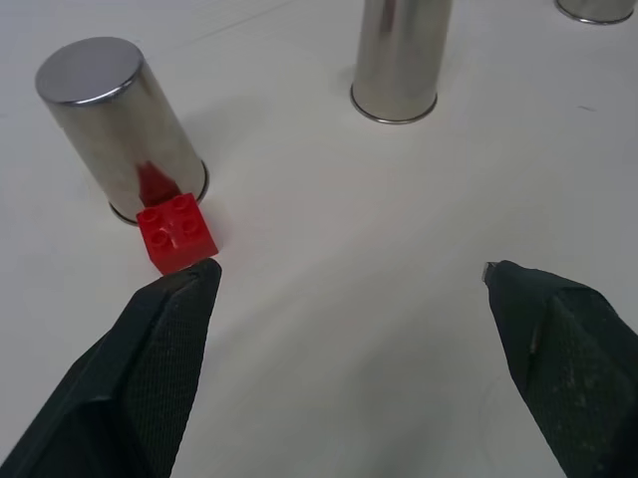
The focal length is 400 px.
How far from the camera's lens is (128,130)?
0.564ft

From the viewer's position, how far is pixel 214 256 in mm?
211

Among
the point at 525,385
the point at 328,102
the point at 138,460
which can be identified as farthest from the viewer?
the point at 328,102

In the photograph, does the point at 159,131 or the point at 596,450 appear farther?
the point at 159,131

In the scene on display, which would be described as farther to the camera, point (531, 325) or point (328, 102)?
point (328, 102)

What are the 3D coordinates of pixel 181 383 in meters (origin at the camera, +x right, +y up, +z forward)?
(-0.026, -0.028, 0.076)

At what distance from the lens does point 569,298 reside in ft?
0.233

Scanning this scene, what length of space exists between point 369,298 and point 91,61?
0.162 m

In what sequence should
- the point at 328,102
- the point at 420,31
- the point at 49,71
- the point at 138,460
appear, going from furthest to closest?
1. the point at 328,102
2. the point at 420,31
3. the point at 49,71
4. the point at 138,460

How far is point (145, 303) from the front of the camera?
71 millimetres

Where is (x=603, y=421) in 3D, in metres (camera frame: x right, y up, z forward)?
(0.044, -0.028, 0.060)

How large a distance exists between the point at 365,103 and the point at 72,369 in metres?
0.236

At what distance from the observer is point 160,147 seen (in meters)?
0.188

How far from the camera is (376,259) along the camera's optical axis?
20.2 cm

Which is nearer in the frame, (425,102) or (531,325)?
(531,325)

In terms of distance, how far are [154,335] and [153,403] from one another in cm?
1.1

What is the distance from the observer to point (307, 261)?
20.6 cm

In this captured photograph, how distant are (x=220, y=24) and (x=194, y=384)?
0.322m

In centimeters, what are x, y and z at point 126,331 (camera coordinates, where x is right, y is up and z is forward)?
(-3.2, -1.5, 6.5)

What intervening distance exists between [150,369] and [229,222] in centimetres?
16.3

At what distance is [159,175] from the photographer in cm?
19.5

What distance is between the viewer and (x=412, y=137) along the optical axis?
250 millimetres

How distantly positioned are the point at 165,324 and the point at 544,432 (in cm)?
7.4
